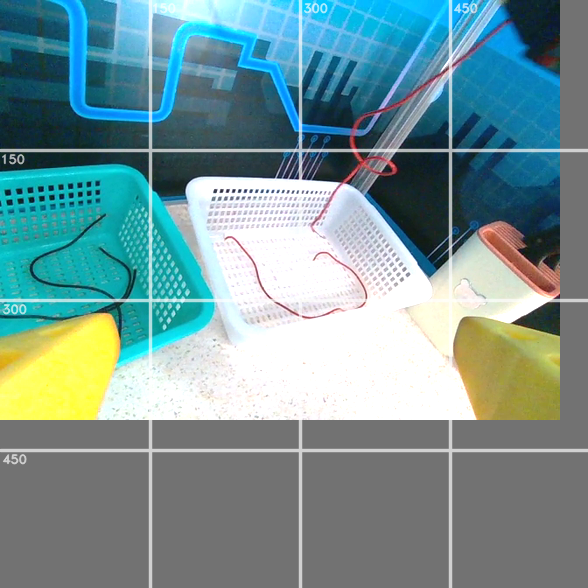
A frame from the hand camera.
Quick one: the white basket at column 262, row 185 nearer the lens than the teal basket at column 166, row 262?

No.

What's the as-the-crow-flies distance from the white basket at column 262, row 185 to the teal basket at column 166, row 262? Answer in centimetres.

21.5 centimetres.

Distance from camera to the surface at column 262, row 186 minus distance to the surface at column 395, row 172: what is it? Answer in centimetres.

-27.8 centimetres.

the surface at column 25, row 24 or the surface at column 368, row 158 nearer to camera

The surface at column 25, row 24.

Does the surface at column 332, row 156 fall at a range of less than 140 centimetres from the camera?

Yes.

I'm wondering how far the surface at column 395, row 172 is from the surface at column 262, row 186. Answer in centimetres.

42.5 centimetres.

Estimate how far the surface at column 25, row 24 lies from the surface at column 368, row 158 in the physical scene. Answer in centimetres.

69.3 centimetres.

